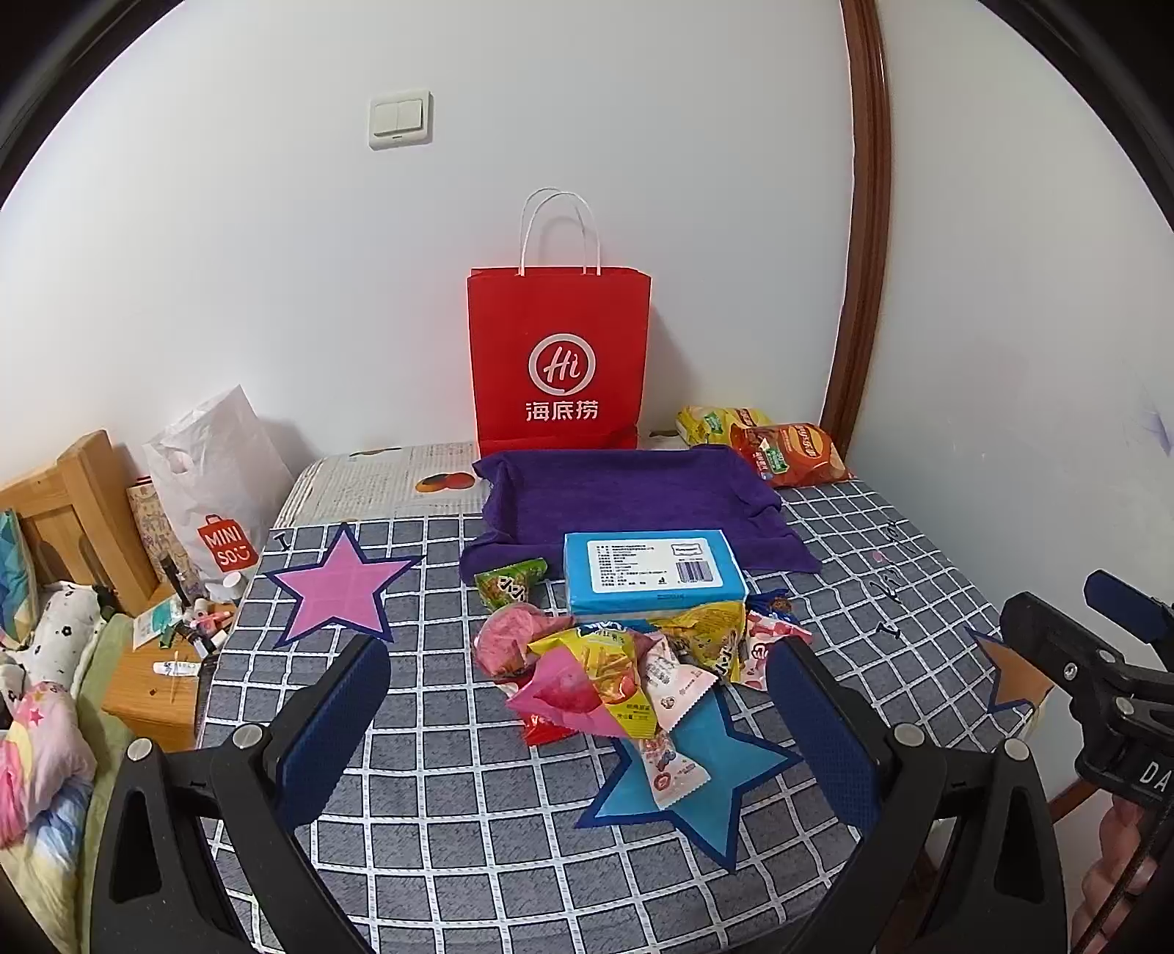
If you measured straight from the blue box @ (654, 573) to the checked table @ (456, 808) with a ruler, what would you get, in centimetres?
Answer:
Close to 24.7 centimetres.
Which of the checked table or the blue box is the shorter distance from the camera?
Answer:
The checked table, by the look of it.
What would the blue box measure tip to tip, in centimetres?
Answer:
Around 15.8 centimetres, longest side.
